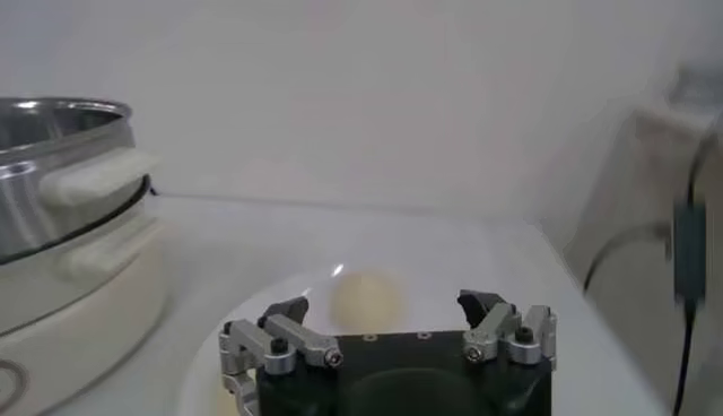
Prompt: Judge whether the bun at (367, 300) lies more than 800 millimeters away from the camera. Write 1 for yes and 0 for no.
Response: 0

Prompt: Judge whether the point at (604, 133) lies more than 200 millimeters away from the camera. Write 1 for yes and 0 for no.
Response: 1

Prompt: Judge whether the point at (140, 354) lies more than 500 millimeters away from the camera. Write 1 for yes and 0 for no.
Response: 0

